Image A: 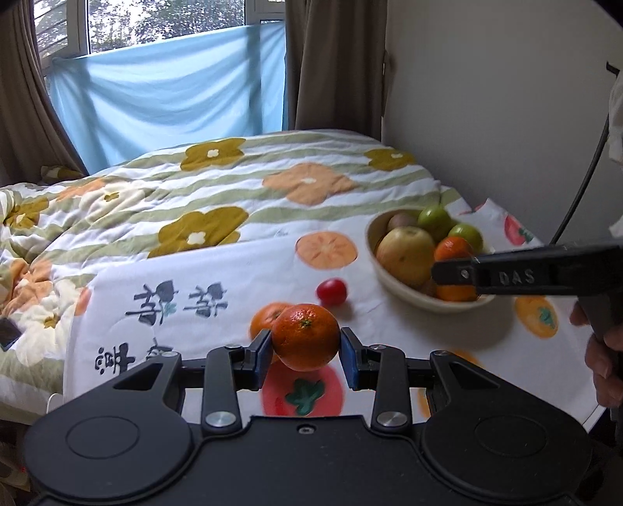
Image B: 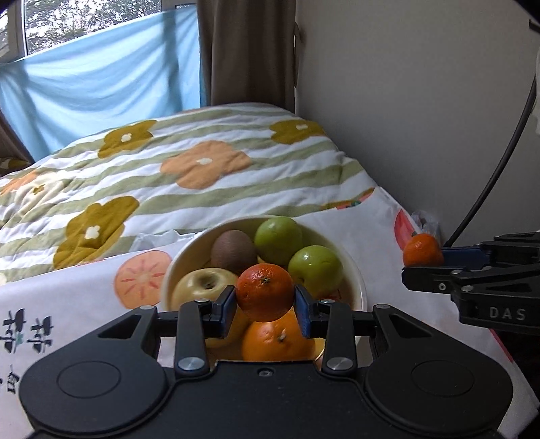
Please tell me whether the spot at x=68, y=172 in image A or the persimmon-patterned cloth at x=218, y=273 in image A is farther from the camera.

The spot at x=68, y=172 in image A is further away.

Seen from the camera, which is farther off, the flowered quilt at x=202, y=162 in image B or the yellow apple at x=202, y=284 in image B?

The flowered quilt is further away.

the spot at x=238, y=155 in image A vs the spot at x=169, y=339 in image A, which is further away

The more distant is the spot at x=238, y=155 in image A.

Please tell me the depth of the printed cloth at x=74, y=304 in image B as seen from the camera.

Maybe 241 mm.

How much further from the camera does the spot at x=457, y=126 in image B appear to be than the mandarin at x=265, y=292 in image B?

Roughly 391 mm farther from the camera.

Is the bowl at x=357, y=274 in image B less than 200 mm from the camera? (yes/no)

no

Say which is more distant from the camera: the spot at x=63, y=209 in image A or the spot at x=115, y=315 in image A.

The spot at x=63, y=209 in image A is the farther one.

